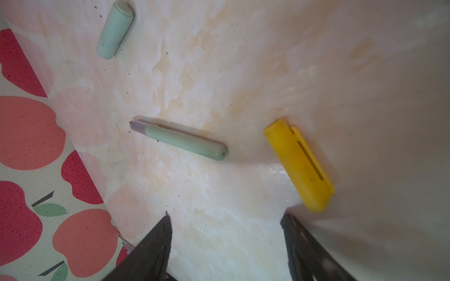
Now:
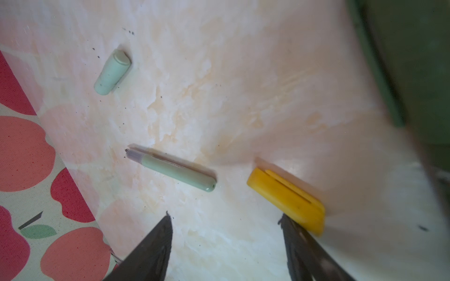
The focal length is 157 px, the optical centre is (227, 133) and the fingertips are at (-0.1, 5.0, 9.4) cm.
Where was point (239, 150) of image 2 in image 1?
[256, 107]
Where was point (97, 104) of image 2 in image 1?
[101, 74]
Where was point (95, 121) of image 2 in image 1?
[100, 94]
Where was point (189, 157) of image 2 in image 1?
[197, 123]
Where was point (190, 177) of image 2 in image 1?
[197, 146]
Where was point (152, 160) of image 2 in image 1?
[157, 130]
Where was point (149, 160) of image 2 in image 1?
[154, 130]
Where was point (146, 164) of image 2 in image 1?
[150, 134]
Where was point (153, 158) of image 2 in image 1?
[158, 127]
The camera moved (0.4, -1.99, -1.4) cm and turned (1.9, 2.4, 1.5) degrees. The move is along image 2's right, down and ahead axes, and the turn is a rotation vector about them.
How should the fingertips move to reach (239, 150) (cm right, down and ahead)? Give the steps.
In image 1: (256, 107)
Lens distortion: small
Corrected for the turn = (256, 107) rotated by (-1.9, -2.4, -1.5) degrees = (249, 112)
Disparity in y = 112 − 150 = -38 px
Pixels from centre = 112 − 133 = -21 px
Depth = (focal length × move down − pixels from centre × move ahead) / disparity = (157 × (-1.99) − (-21) × (-1.4)) / (-38) = (-312.43 − 29.4) / (-38) = -341.83 / (-38) = 9.0 cm
Right of the camera = (x − centre x) × depth / focal length = (239 − 227) × 9.0 / 157 = 0.7 cm
Down from the camera = (y − centre y) × depth / focal length = (150 − 133) × 9.0 / 157 = 1.0 cm
Offset = (right, down, depth) − fingertips = (0.7, 1.0, 9.0) − (-0.1, 5.0, 9.4) = (0.8, -4.0, -0.4) cm
If I closed now, would that point be between the fingertips? no
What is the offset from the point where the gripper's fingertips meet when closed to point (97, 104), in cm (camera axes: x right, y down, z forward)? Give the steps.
In image 1: (101, 74)
Lens distortion: small, but non-square pixels can throw off triangulation
Depth ≈ 18.7 cm
Right of the camera ≈ -15.5 cm
Down from the camera ≈ -3.3 cm
Offset = (right, down, depth) − fingertips = (-15.5, -3.3, 18.7) − (-0.1, 5.0, 9.4) = (-15.4, -8.3, 9.3) cm
If I closed now, would that point be between the fingertips? no
